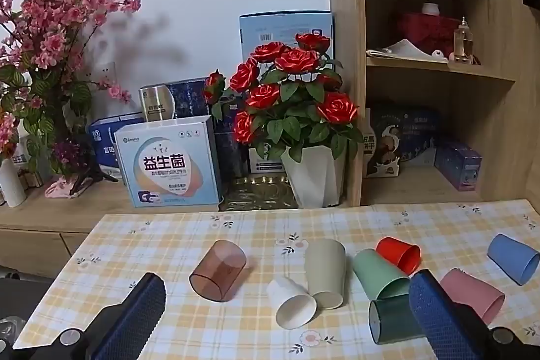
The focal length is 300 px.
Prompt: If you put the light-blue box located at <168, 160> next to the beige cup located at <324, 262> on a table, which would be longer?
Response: light-blue box

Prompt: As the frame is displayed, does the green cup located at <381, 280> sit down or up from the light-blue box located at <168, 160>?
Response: down

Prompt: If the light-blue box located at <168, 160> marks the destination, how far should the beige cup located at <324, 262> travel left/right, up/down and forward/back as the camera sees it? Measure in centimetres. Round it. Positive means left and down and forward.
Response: 38, -19, 29

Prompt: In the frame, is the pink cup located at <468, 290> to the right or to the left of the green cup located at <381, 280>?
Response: right

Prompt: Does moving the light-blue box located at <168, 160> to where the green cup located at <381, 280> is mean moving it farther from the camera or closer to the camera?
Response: closer

